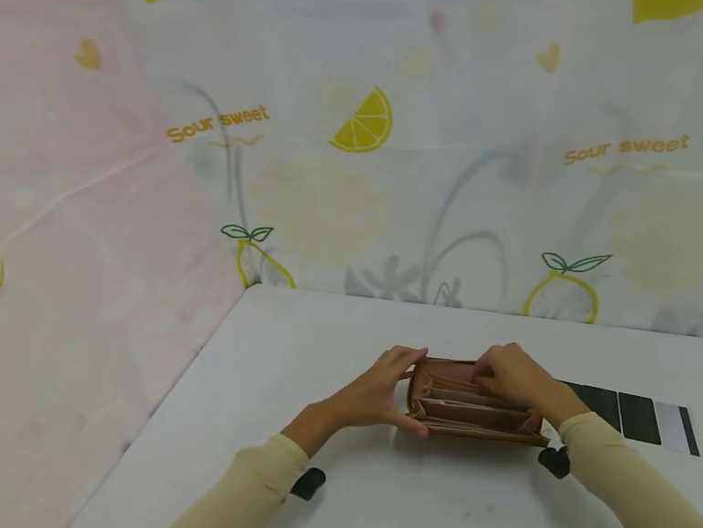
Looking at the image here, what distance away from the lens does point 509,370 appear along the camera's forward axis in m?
0.487

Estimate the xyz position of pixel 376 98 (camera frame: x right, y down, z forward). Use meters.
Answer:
(0.035, -0.248, 0.577)

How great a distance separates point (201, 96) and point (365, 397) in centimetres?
50.5

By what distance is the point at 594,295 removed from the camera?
27.01 inches

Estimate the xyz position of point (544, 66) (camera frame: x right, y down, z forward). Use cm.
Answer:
(23.0, -26.3, 47.7)

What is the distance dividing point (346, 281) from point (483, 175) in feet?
1.127

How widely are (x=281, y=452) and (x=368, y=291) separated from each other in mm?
404

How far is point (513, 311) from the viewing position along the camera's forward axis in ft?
2.457

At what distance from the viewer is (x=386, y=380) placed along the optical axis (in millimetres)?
534

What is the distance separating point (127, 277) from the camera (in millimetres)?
651

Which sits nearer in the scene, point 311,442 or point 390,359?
point 311,442

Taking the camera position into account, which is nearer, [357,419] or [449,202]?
[357,419]

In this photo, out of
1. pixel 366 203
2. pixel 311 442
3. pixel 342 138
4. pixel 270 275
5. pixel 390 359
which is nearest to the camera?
pixel 311 442

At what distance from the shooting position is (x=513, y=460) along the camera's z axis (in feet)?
1.824

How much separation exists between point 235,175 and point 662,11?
24.98 inches

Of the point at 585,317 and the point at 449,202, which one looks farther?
the point at 585,317

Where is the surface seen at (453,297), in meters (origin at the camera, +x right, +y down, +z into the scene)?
(0.187, 0.069, 0.774)

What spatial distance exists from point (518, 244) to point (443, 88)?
29.4 centimetres

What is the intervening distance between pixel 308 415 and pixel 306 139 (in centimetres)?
42.2

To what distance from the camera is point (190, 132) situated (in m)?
0.688

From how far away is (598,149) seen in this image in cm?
53.0

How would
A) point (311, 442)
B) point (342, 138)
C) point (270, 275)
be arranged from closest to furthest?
point (311, 442), point (342, 138), point (270, 275)

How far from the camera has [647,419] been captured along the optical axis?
1.851ft
